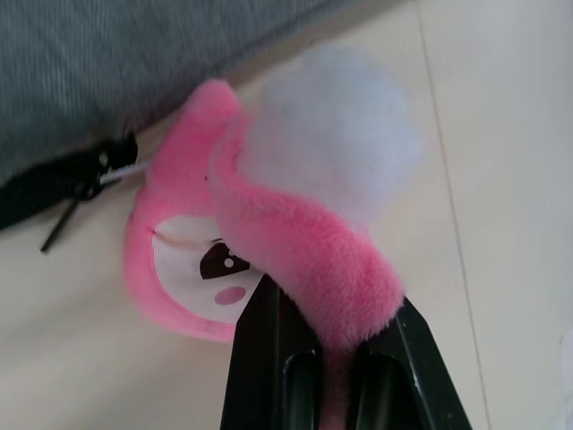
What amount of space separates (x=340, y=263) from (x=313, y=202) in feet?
0.045

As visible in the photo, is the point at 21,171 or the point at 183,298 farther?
the point at 183,298

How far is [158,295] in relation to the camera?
4.32 inches

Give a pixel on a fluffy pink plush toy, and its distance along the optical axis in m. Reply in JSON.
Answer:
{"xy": [260, 233], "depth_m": 0.072}

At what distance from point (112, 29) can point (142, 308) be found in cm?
7.9

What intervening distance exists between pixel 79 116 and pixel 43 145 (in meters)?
0.011

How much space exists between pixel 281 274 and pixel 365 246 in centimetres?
1.7

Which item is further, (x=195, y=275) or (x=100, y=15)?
(x=195, y=275)

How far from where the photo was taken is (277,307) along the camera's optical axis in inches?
2.55

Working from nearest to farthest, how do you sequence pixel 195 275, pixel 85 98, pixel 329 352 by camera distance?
1. pixel 329 352
2. pixel 85 98
3. pixel 195 275

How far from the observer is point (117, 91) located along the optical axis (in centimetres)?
8.5

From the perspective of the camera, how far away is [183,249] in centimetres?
10.3

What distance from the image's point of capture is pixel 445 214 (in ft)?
0.585

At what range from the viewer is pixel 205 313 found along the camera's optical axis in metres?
0.113

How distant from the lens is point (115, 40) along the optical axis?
7.8cm

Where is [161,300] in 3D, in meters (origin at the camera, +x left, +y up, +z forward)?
(0.040, -0.028, 0.110)

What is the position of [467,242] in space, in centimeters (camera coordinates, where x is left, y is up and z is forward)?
(-10.1, -1.6, 19.3)

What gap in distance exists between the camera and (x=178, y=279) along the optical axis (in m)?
0.108
